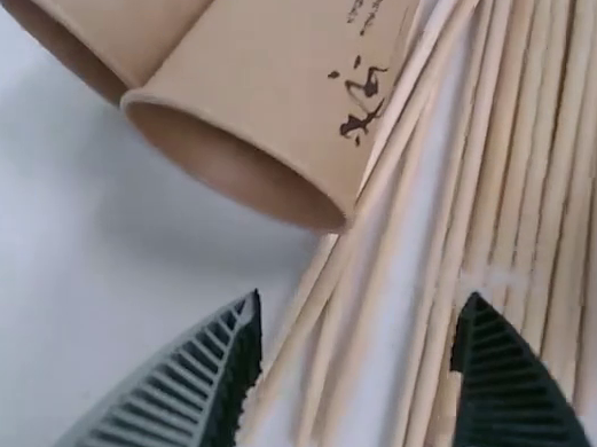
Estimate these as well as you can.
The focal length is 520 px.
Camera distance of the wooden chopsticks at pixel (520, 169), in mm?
160 mm
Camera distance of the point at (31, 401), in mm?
172 mm
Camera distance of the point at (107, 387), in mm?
169 mm
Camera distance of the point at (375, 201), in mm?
164 mm
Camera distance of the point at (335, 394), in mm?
158 mm
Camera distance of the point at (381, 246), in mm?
161 mm
